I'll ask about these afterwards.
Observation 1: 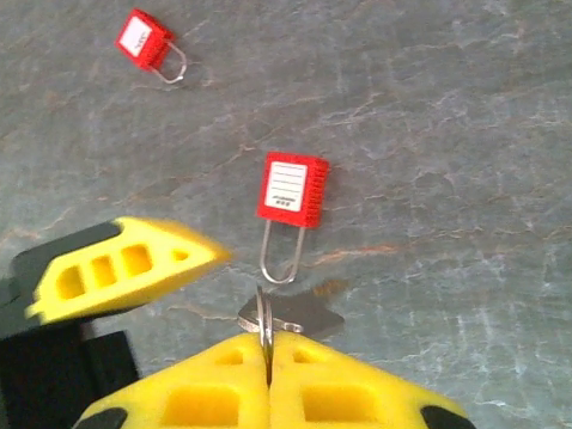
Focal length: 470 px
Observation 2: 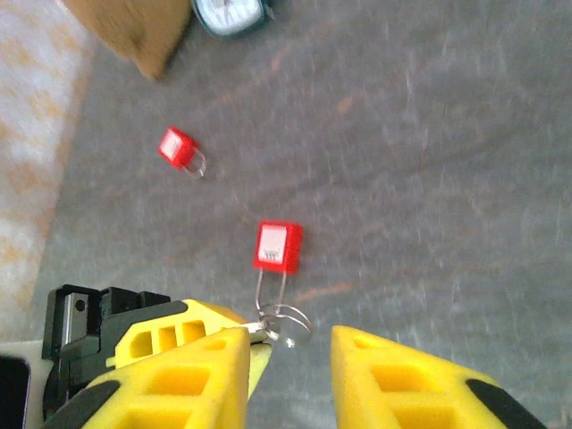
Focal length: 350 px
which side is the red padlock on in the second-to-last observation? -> Left
